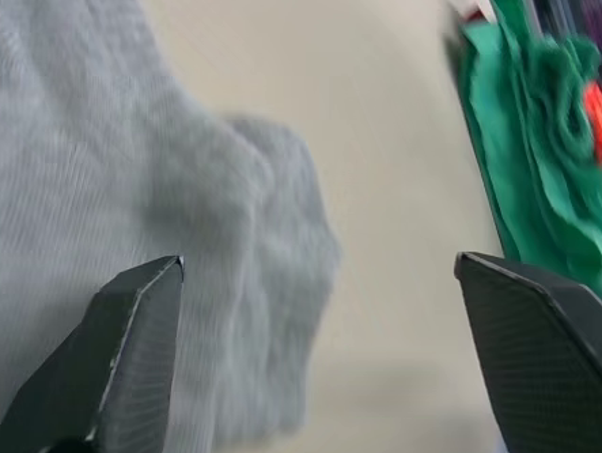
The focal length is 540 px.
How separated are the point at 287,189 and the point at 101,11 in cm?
6.3

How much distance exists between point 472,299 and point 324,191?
82mm

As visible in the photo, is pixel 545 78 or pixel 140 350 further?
pixel 545 78

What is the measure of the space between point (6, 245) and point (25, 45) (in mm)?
35

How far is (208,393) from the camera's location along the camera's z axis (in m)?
0.102

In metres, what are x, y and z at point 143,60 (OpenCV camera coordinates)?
(-0.032, -0.034, 0.108)

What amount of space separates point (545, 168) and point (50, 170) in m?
0.361

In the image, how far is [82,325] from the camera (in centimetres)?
6.6

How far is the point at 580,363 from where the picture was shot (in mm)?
64

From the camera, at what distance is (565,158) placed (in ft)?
1.285

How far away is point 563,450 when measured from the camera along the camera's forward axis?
0.067m

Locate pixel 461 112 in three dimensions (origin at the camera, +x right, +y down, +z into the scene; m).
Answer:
(0.100, -0.072, 0.345)

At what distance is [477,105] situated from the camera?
0.359 m

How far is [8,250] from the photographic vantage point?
8.3 cm

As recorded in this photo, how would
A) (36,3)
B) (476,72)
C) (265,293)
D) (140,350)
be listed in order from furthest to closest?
1. (476,72)
2. (265,293)
3. (36,3)
4. (140,350)

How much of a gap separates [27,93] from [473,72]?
33.1 cm

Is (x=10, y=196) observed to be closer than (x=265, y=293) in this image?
Yes

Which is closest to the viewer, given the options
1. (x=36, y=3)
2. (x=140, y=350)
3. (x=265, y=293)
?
(x=140, y=350)

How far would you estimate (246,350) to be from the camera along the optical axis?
11.9 cm

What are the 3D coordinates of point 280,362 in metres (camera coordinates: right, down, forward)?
(-0.005, 0.032, 0.127)

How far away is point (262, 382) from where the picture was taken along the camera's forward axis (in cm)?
12.1

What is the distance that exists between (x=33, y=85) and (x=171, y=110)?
2.8cm
